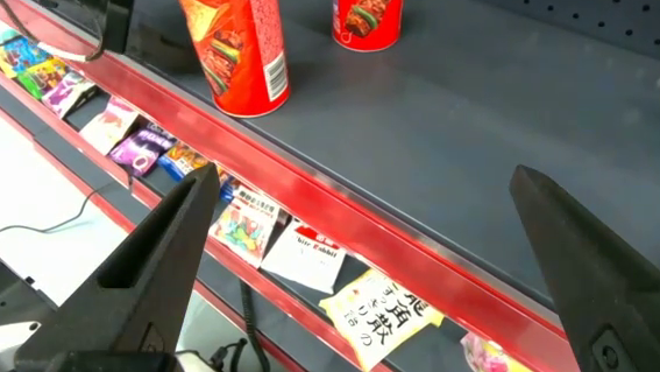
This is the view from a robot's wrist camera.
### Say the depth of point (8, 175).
144.0 cm

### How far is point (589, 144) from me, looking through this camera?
29.2 cm

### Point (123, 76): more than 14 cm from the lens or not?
yes

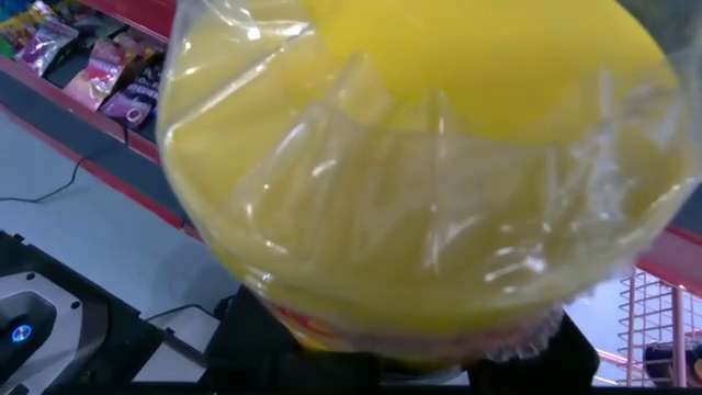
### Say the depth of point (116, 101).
79.6 cm

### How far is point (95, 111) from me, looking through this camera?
80.0 cm

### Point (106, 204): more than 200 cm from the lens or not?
no

